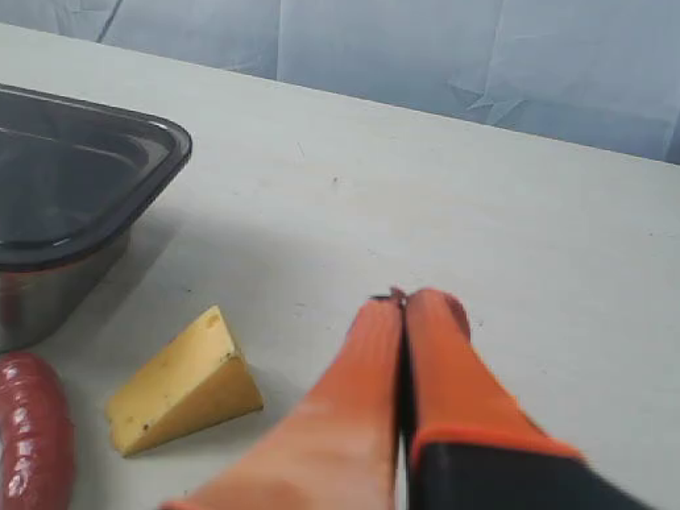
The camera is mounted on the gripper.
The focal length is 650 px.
fingers to the small glossy red sausage how far
A rough figure will do.
254 millimetres
Check whether the cheese lies right of the TCP. Write 1 for yes and 0 for no.
0
Depth to the cheese, please. A rough figure will do.
299 millimetres
